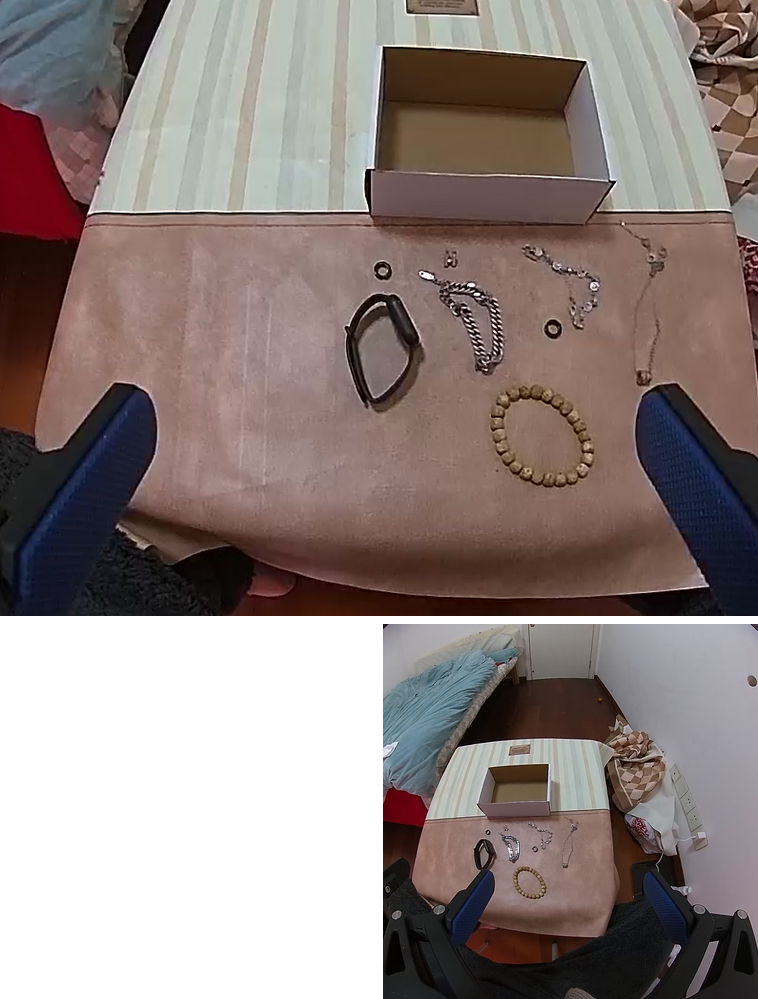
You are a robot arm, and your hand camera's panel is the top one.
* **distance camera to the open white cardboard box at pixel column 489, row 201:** 16.7 inches.
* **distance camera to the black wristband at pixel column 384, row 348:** 16.8 inches.
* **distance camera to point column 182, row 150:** 18.8 inches.
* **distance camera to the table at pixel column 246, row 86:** 19.7 inches.
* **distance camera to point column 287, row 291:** 17.3 inches.
